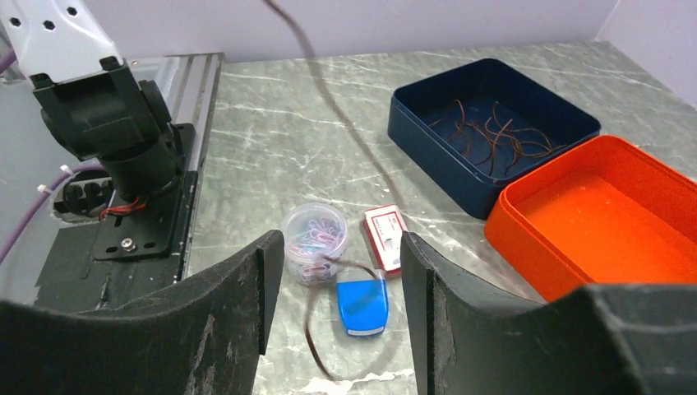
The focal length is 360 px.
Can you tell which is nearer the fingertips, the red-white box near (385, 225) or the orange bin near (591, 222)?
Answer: the red-white box
